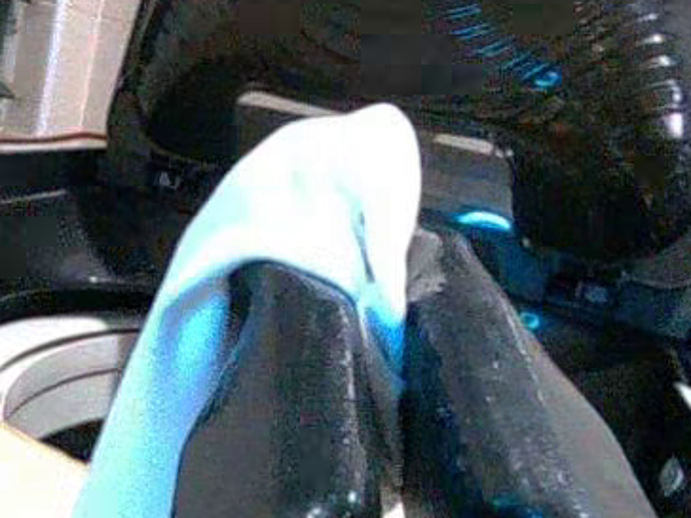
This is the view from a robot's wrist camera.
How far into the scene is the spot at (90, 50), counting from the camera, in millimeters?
1216 millimetres or so.
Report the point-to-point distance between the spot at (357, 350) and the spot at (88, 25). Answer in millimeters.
~1264 millimetres
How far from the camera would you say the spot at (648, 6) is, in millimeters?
The spot at (648, 6) sits about 528 millimetres away.
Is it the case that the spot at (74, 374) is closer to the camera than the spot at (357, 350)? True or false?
false
